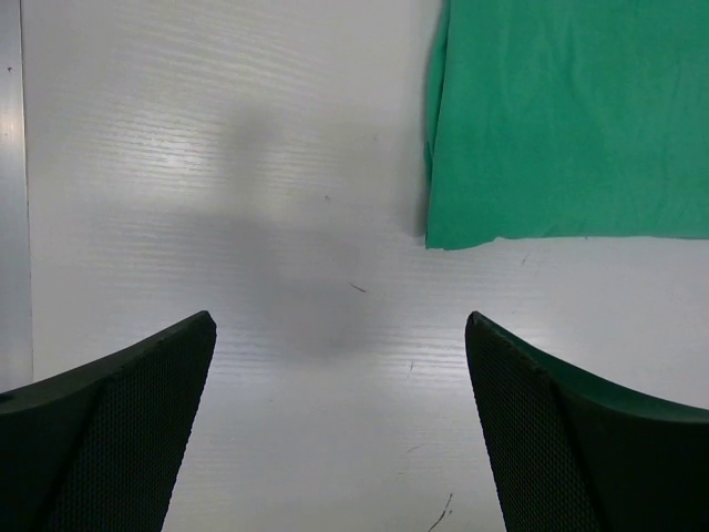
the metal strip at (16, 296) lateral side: left
